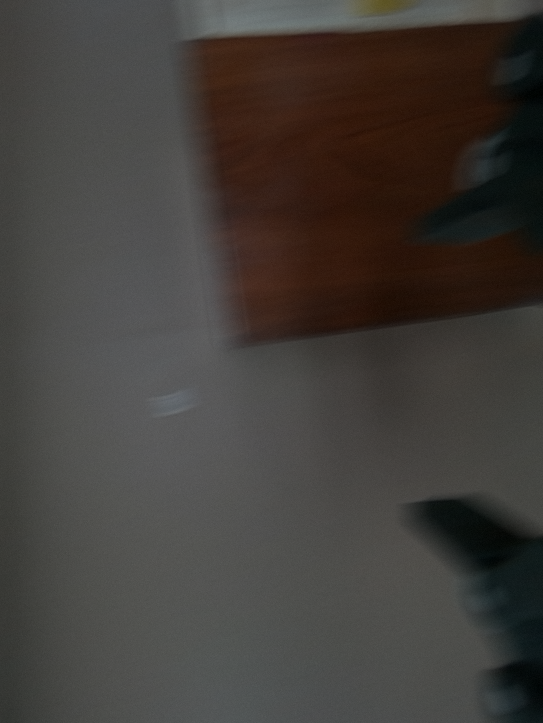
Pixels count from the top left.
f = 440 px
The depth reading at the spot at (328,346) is 0.579 m.
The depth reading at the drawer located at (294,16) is 0.496 m.
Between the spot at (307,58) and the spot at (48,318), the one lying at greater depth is the spot at (48,318).
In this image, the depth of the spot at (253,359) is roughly 0.568 m.
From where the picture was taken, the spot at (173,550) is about 0.554 m away.
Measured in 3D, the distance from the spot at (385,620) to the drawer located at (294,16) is 0.762 m.
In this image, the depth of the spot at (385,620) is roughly 0.587 m.
